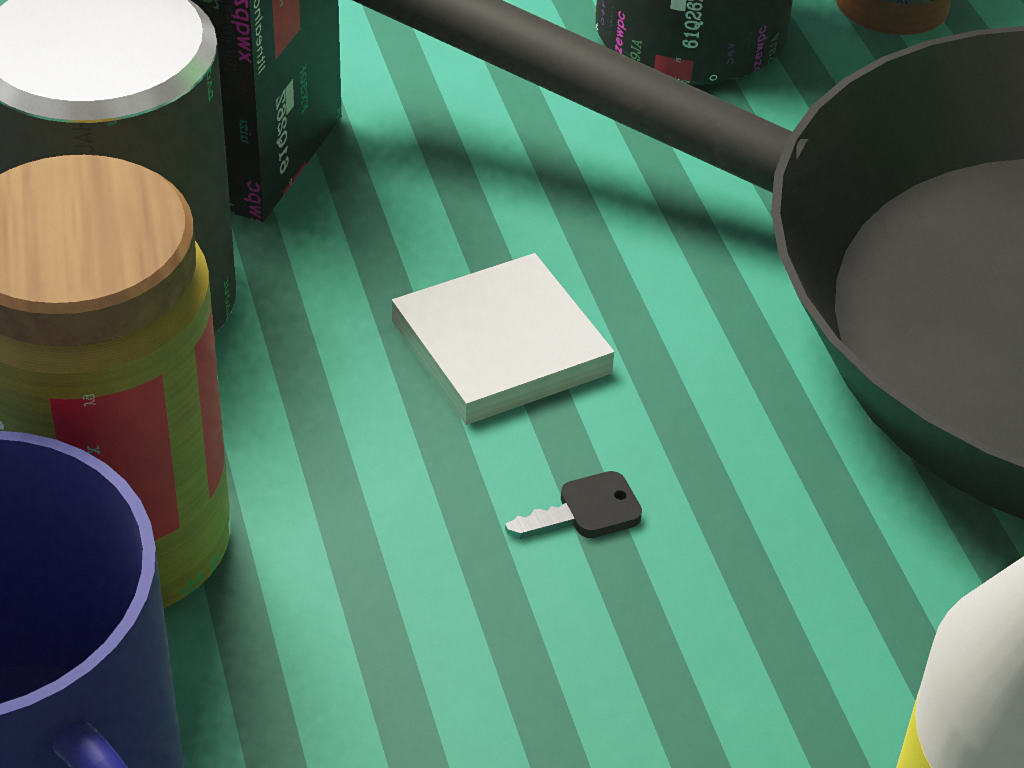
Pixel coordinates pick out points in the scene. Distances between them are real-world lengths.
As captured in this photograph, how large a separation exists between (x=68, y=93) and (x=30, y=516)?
13.5cm

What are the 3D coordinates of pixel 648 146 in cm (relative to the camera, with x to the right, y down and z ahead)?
(5.1, -8.9, 77.0)

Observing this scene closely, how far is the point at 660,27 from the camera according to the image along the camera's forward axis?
77.7 cm

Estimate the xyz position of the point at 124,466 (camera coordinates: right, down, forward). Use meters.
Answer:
(-0.104, 0.022, 0.551)

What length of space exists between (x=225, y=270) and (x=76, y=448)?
0.167 metres

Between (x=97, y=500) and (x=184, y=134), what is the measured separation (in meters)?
0.143

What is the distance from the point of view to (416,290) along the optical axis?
70.8 cm

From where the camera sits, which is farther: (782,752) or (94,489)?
(782,752)

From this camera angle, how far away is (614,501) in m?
0.636

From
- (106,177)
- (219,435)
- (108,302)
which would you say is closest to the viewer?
(108,302)

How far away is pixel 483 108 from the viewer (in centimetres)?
78.3

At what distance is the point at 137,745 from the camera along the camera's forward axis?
0.503m

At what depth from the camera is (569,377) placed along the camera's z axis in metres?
0.673

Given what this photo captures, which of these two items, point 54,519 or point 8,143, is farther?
point 8,143

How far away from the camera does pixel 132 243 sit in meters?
0.530

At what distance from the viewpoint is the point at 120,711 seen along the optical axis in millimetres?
488

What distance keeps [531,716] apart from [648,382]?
14.2 cm

